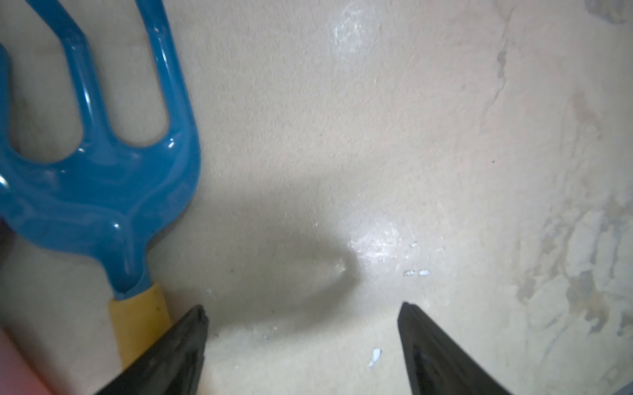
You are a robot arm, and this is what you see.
Measured sideways from the fingers, the position of the yellow handle seen at (138,323) is 6.2 centimeters to the left.
Seen from the camera, the yellow handle seen at (138,323) lies at a depth of 8.2 centimeters.
